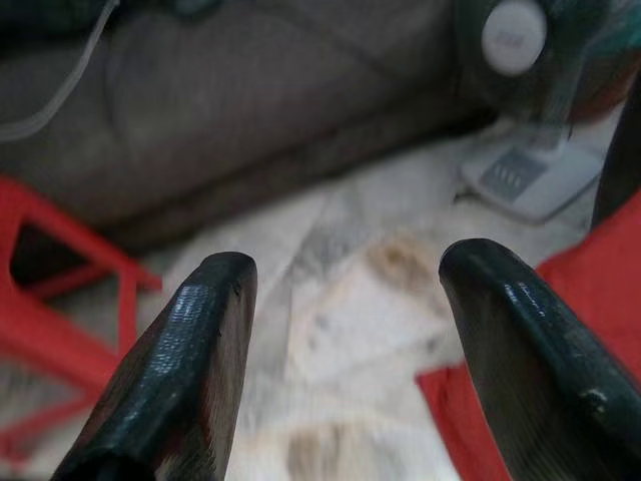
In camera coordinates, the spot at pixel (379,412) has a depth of 721 mm.
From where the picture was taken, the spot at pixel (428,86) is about 849 mm away.
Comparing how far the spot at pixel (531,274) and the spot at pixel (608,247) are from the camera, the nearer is the spot at pixel (531,274).
